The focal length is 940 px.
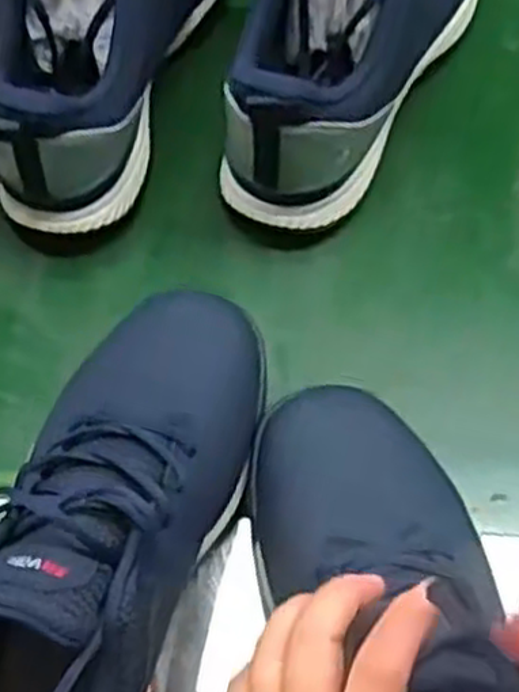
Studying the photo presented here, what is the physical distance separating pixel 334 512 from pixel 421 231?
0.779 ft

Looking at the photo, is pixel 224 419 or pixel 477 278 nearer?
pixel 224 419

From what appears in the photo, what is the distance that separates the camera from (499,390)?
54.9 centimetres

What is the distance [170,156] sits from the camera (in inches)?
24.32

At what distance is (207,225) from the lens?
60.6 cm

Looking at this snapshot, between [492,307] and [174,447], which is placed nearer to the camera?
[174,447]

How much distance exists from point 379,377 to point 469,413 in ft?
0.18

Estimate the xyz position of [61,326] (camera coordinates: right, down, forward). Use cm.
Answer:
(-12.2, -1.2, 57.7)

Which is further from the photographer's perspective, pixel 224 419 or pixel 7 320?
pixel 7 320

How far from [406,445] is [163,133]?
285 mm

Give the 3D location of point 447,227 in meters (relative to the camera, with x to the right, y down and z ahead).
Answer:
(0.116, -0.072, 0.593)

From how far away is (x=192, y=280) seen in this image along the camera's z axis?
58.9 centimetres

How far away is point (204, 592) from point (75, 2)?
0.34m

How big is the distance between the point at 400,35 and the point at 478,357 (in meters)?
0.18

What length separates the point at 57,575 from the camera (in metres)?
0.35

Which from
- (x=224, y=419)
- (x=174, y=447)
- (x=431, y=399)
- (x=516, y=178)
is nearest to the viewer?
(x=174, y=447)

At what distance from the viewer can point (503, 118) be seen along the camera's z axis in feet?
2.03

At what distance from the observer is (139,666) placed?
36.5 centimetres

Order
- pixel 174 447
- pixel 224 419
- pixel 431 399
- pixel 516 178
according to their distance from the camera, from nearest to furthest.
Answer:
pixel 174 447, pixel 224 419, pixel 431 399, pixel 516 178

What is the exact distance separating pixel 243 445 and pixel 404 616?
0.575ft

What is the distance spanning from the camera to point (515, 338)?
1.837 feet

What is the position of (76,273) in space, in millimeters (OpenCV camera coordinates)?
(-116, -45, 596)

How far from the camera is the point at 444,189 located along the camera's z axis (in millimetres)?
603
